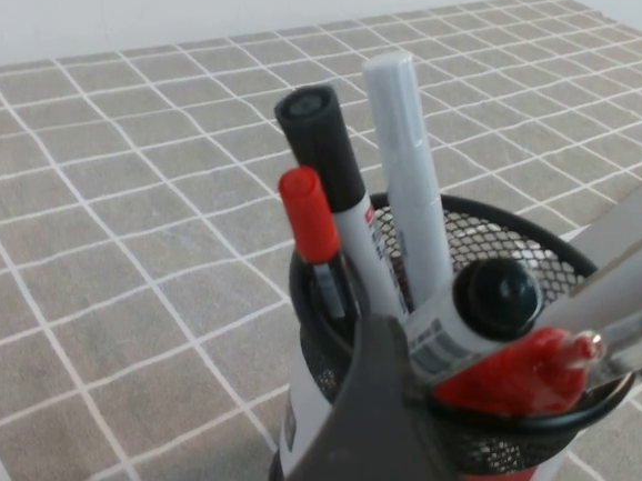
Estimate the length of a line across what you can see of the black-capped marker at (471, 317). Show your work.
True span ≈ 1.4 cm
Endpoints: (452, 284), (491, 352)
Apparent span = sqrt((491 - 452)^2 + (352 - 284)^2) = 78 px
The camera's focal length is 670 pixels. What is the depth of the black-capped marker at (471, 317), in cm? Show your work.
Distance = focal length * true span / apparent span = 670 * 1.4 / 78 = 12.0 cm
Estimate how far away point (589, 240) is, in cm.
37.7
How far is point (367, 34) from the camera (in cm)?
61.2
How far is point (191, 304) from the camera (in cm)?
30.0
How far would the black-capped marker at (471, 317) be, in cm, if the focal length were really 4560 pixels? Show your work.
Distance = focal length * true span / apparent span = 4560 * 1.4 / 78 = 81.8 cm
